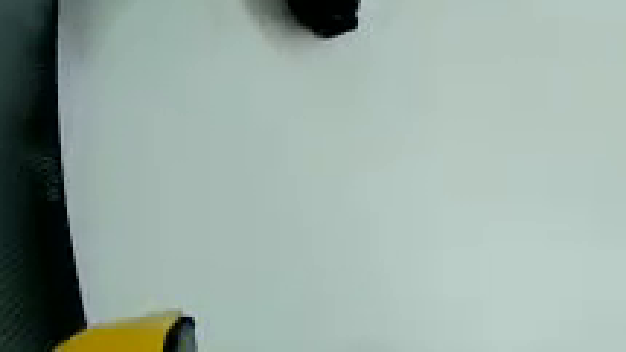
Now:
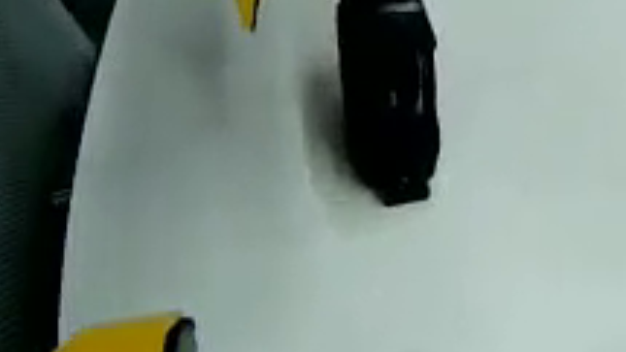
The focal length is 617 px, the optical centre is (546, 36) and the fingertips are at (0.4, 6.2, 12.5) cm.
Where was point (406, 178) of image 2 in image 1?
[337, 16]
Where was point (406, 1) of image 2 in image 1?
out of view
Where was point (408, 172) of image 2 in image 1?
[338, 10]
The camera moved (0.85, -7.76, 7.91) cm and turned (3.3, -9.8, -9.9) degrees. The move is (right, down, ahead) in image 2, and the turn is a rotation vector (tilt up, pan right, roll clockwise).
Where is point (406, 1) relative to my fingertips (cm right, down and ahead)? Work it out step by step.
Match in image 1: out of view, so can't triangulate
Depth by eye ≈ 29.2 cm
Right of the camera ≈ -6.8 cm
Down from the camera ≈ -1.7 cm
Offset = (right, down, depth) − fingertips = (-6.8, -1.7, 29.2) − (0.4, 6.2, 12.5) = (-7.2, -7.9, 16.7) cm
Is that point where the fingertips would close? no
